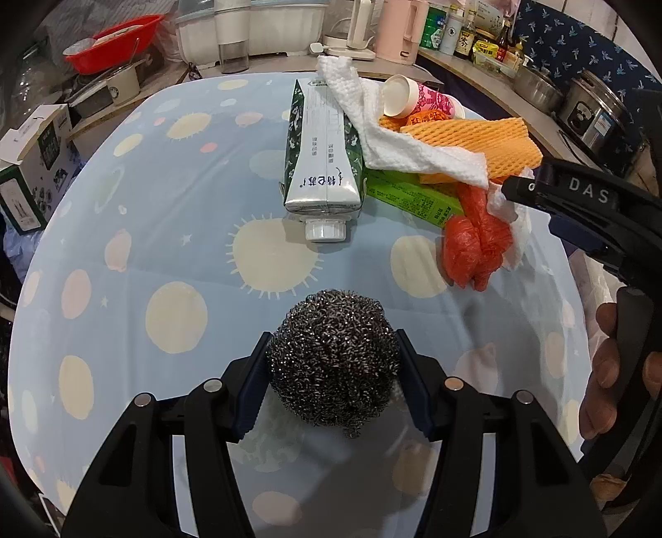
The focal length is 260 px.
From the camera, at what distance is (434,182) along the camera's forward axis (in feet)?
0.585

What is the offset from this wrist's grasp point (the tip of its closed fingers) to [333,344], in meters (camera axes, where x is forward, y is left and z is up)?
(-0.042, -0.001, 0.008)

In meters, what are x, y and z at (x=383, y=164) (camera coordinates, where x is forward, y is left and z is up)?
(0.155, -0.034, 0.068)

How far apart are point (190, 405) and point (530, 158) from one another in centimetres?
27.8

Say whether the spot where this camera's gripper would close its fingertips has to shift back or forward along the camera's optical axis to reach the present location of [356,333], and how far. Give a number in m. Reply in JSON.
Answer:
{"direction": "back", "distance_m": 0.040}

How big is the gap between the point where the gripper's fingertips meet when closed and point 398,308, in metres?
0.057

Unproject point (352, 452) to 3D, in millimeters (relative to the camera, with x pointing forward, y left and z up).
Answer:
(118, -12, -105)

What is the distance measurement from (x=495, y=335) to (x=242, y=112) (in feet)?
1.183

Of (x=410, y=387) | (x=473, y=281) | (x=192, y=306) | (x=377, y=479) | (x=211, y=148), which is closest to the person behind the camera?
(x=410, y=387)

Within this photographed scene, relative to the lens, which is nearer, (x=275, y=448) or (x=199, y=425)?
(x=199, y=425)

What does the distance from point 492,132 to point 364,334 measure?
0.710ft

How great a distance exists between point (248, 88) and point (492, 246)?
38.5 cm

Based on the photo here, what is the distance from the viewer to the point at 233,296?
155mm

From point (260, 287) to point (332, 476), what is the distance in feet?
0.415

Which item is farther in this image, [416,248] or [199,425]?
[416,248]

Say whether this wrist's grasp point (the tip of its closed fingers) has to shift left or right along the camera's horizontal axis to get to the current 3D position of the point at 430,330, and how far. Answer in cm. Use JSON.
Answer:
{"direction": "right", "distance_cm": 6.7}

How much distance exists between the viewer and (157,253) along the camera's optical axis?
0.162m

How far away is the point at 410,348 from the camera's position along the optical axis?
0.095m

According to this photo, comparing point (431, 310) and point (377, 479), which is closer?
point (377, 479)

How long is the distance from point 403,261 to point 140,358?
199mm

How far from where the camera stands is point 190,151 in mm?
222

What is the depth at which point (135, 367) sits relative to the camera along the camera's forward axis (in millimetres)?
121

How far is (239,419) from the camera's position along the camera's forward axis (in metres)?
0.063

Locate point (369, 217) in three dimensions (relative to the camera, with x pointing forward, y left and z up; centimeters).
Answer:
(20.0, -3.0, 4.1)

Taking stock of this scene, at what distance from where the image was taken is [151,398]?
0.060 m

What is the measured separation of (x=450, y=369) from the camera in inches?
5.84

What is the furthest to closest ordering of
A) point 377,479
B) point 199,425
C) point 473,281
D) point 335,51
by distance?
point 335,51 → point 473,281 → point 377,479 → point 199,425
